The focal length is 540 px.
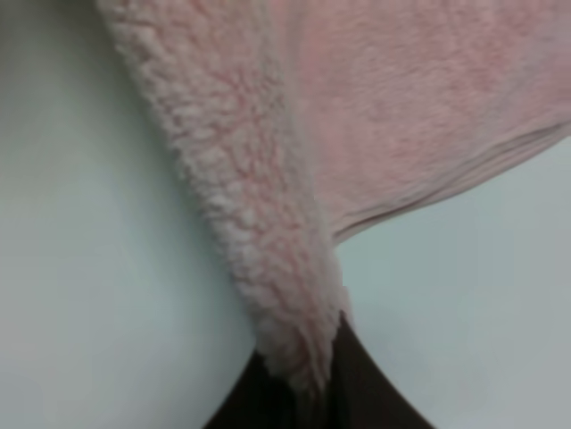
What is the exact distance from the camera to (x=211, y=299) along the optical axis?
25.8 cm

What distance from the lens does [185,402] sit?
0.904ft

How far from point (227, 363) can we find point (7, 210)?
123 millimetres

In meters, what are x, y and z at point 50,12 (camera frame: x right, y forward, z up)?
(-0.089, 0.205, 0.076)

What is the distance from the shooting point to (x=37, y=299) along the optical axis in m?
0.245

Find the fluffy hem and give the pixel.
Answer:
(260, 232)

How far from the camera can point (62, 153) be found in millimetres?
225

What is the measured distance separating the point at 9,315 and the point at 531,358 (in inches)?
10.49

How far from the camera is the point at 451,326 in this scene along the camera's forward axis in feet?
0.936

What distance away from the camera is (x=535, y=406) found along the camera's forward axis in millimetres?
314

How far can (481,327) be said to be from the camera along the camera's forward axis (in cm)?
28.9

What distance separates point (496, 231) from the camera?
27.1 centimetres

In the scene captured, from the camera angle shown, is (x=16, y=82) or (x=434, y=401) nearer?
(x=16, y=82)

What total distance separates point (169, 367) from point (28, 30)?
16.2cm

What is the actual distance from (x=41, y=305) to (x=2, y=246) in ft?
0.104

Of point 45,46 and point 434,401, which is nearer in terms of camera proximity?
point 45,46

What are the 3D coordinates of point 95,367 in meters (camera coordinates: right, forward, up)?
(-0.092, 0.261, -0.072)

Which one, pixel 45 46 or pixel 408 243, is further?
pixel 408 243
